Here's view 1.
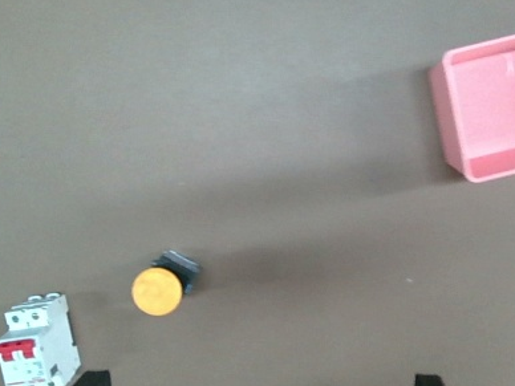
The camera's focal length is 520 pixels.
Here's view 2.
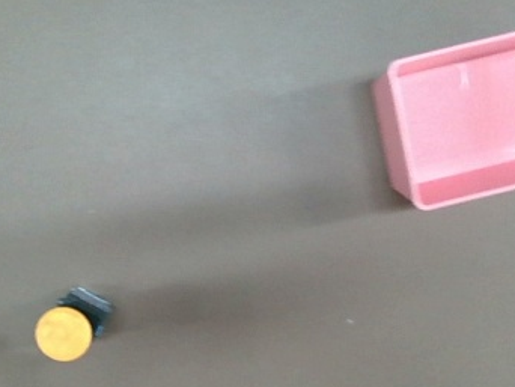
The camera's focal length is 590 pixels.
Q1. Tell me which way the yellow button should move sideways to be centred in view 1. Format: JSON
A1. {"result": "right"}

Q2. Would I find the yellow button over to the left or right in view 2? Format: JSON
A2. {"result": "left"}

